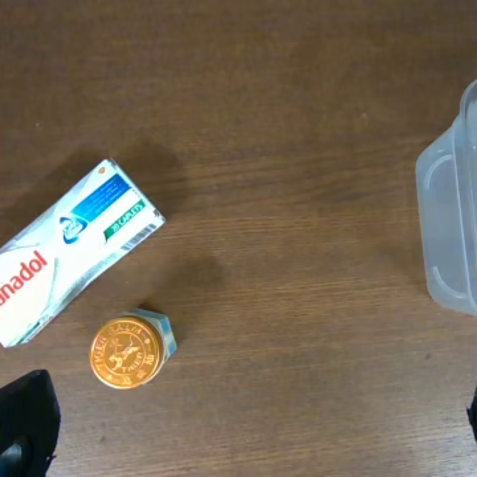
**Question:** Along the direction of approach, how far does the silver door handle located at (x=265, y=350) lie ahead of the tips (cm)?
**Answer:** Not in this picture.

**Question:** Looking at the image, how far left or right of the fingertips is the small gold-lidded jar located at (x=127, y=350) (cm)?
**Answer:** 7.7 centimeters to the left.

**Question:** Along the approach axis only, how far from the fingertips to the white Panadol box located at (x=56, y=252) (cm)?
**Answer:** Approx. 15.4 centimeters.

